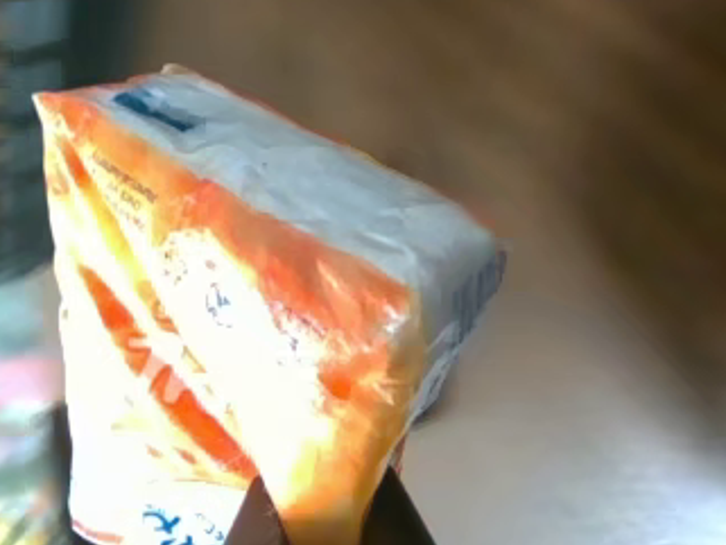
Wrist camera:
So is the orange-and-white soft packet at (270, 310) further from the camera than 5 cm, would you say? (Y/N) Y.
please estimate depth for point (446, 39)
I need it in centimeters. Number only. 17.6
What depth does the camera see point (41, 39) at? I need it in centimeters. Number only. 35.2
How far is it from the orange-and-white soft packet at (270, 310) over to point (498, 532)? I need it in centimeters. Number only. 11.2
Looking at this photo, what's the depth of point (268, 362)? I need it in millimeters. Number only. 81
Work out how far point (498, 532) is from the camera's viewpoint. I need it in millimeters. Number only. 169
